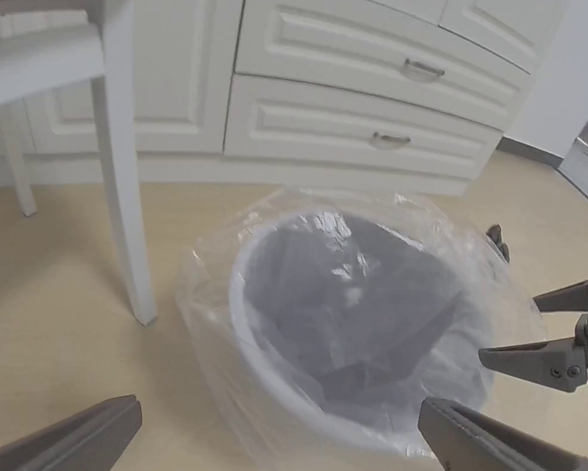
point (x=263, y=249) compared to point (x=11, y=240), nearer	Point (x=263, y=249).
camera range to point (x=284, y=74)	0.56 metres.
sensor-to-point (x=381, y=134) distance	0.72 metres.
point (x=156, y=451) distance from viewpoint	0.29 metres.
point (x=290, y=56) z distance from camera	0.54 metres.
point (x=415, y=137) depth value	0.75 metres.
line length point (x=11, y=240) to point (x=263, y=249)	0.54 metres.
